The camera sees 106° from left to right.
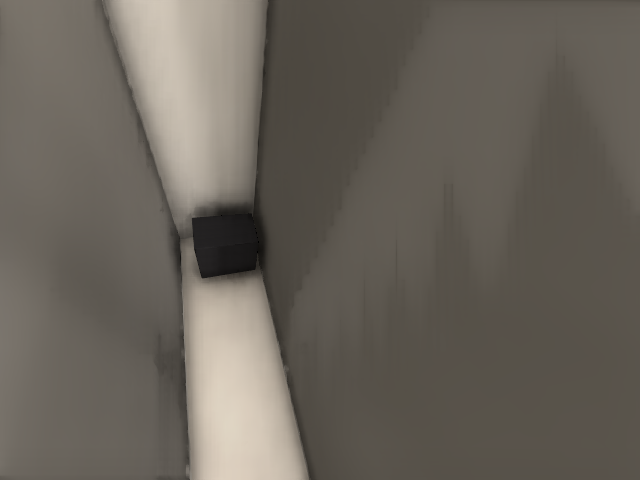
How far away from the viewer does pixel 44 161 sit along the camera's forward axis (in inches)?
3.81

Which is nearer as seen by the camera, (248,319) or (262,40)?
(262,40)

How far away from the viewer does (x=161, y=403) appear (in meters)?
0.206

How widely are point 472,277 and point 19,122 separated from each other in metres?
0.164

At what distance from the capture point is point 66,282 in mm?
101

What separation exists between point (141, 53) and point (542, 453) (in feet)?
1.176

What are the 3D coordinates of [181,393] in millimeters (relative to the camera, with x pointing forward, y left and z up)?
(288, 165, -183)

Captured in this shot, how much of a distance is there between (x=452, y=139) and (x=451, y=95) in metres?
0.013

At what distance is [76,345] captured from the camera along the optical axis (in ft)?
0.334

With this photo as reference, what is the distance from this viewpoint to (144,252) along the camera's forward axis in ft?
0.706

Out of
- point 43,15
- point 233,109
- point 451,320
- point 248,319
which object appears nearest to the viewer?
point 451,320

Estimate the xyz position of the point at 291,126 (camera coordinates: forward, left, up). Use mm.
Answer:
(208, 24, 98)

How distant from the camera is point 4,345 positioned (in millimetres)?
69

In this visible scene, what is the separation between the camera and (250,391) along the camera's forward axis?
0.334 meters

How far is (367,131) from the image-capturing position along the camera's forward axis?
0.374 ft

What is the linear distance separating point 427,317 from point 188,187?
37.1cm

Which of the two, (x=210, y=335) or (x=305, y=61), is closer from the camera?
(x=305, y=61)

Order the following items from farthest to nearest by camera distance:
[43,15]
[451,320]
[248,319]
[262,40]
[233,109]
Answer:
[248,319] → [233,109] → [262,40] → [43,15] → [451,320]

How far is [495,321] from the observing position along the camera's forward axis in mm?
71

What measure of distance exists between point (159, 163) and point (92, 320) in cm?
26.2

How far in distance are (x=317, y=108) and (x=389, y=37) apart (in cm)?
7.1

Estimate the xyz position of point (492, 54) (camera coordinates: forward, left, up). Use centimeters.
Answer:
(6.3, -4.5, 4.8)

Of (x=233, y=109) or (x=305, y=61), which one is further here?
(x=233, y=109)
